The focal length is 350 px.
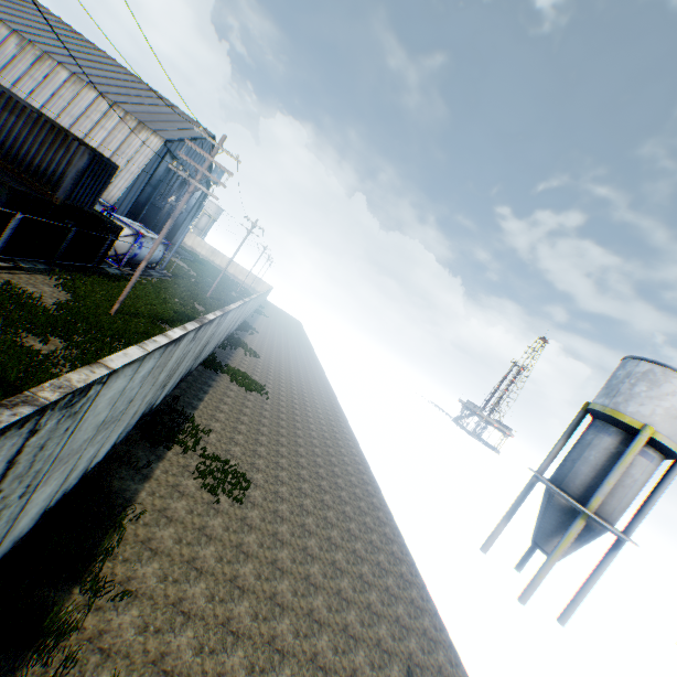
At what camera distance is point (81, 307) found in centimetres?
1493

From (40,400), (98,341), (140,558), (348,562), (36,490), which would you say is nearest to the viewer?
(40,400)

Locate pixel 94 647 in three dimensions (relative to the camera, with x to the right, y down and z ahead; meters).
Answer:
(-3.55, 4.48, 5.10)

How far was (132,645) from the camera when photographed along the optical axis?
5406 mm

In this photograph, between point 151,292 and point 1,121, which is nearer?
point 1,121

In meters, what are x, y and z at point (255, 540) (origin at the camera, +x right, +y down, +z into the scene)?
(-2.16, 5.23, 9.08)

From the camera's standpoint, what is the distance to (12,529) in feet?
15.3

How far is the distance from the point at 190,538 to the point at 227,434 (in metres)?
5.56

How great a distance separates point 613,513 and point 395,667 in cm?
1385

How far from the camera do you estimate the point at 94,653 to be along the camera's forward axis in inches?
198

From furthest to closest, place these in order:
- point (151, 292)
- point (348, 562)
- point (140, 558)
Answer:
point (151, 292)
point (348, 562)
point (140, 558)

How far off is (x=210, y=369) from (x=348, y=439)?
9.75 metres

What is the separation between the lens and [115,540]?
6785 millimetres

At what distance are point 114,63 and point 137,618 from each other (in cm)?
6124

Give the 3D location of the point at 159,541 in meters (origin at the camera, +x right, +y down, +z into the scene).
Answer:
(-3.75, 4.24, 7.34)

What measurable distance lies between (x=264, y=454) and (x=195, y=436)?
9.82 ft

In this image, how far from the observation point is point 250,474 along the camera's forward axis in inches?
464

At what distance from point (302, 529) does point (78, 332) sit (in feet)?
33.1

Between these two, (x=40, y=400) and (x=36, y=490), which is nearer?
(x=40, y=400)

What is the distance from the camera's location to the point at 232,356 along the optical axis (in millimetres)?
23410

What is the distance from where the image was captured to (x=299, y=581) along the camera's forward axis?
28.6ft

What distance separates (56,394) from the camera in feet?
11.2

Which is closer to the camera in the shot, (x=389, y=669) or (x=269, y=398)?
(x=389, y=669)
